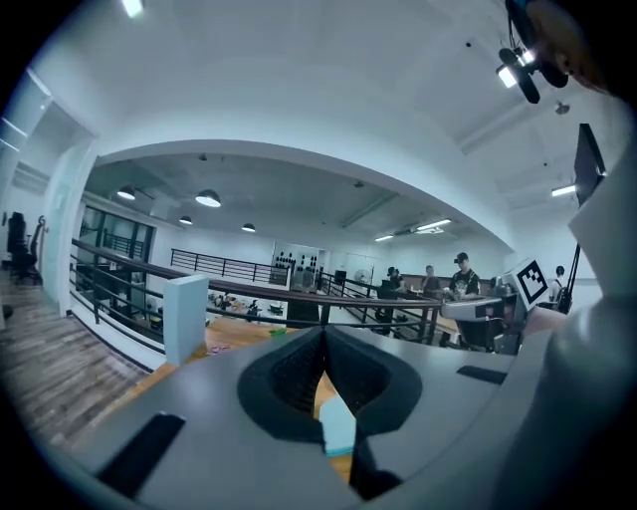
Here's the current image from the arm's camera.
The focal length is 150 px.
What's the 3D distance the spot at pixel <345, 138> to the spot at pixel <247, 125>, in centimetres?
About 89.5 centimetres.

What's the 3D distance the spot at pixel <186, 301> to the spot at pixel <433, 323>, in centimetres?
About 206.1 centimetres.

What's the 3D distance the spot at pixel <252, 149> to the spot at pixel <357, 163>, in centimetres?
About 93.3 centimetres.

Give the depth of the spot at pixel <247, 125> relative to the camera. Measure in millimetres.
About 1003 millimetres.

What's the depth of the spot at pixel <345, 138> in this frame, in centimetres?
About 118.4 centimetres.

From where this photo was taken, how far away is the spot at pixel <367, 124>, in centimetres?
About 126.6 centimetres.

